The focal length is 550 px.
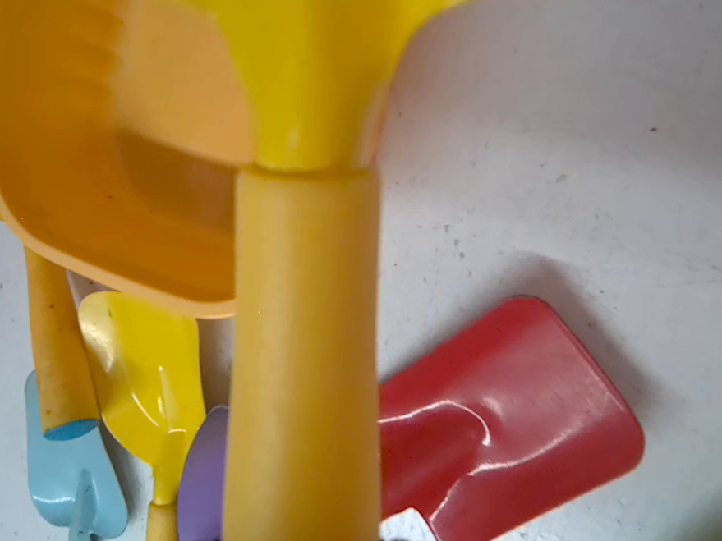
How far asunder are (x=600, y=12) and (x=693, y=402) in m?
0.128

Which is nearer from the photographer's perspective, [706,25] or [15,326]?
[706,25]

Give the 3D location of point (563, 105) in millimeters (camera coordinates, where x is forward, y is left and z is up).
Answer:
(204, -71, 55)

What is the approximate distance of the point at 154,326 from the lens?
10.12 inches

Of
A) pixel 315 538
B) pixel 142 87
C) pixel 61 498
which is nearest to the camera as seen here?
pixel 315 538

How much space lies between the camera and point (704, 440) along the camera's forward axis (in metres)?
0.199

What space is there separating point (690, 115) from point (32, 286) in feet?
0.956

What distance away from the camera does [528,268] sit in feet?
0.698

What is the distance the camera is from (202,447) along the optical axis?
0.826ft

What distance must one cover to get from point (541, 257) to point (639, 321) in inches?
1.49

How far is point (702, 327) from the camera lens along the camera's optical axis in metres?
0.196

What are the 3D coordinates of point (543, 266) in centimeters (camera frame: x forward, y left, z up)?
(21.1, -6.6, 0.2)

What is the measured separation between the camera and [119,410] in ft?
0.901

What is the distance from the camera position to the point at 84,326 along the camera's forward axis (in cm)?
26.6

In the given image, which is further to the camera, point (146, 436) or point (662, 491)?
point (146, 436)

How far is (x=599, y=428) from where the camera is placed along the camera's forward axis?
19.8cm

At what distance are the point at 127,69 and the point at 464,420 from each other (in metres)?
0.218

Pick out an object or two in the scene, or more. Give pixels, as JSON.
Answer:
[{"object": "yellow shovel", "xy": [301, 324]}]
